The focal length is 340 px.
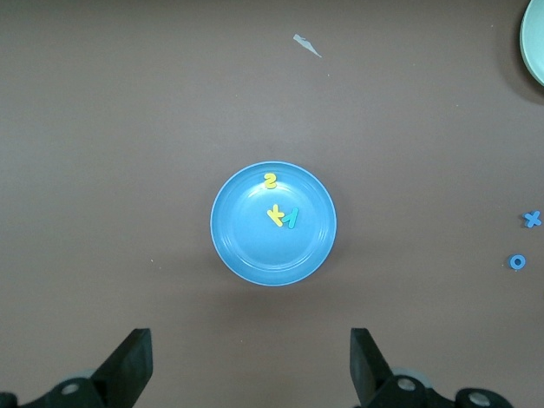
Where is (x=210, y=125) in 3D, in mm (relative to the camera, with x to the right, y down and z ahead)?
(-99, -126, 542)

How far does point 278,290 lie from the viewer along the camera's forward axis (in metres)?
0.559

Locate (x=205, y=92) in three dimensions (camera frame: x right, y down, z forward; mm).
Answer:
(-107, -178, 539)

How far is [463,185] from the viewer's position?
547 millimetres

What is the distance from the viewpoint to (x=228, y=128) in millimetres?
542

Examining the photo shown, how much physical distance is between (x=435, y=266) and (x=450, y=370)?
184 mm

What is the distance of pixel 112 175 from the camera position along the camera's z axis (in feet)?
1.798

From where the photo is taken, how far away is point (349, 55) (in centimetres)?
53.4

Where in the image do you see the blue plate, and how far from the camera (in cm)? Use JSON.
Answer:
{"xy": [245, 249], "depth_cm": 54.6}

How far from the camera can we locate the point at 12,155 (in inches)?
21.52

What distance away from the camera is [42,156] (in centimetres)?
54.6

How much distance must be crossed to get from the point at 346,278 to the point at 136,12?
54.4cm

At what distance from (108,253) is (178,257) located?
0.118 metres

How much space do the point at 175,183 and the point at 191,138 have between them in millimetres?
77

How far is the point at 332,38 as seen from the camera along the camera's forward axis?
533mm

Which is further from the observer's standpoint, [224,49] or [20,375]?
[20,375]

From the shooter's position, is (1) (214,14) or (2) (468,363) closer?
(1) (214,14)
